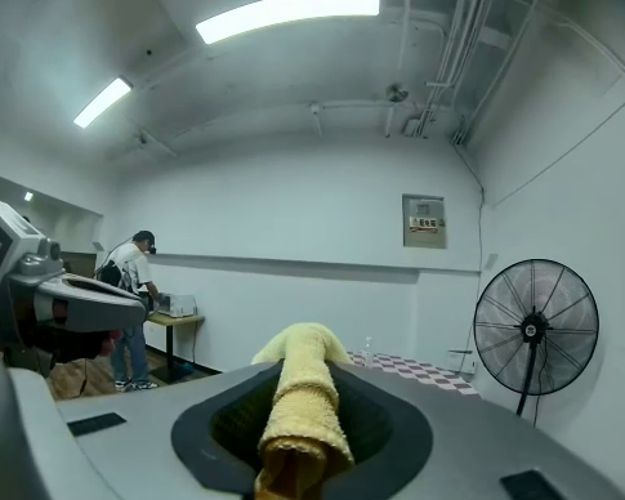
Query: Find the distance between the spot at pixel x=281, y=143 and the camera.
Result: I'd estimate 2.19 m.
Query: Can you tell me whether the spot at pixel x=224, y=242 or the spot at pixel x=151, y=170 is closer to the camera?
Result: The spot at pixel x=224, y=242, it seems.
Query: Now determine: the spot at pixel x=249, y=143 or the spot at pixel x=449, y=295, which is farther from the camera?
Result: The spot at pixel x=249, y=143 is farther.
Query: How far into the scene is the spot at pixel x=342, y=134, counting from the camera?
Result: Close to 2.09 m.
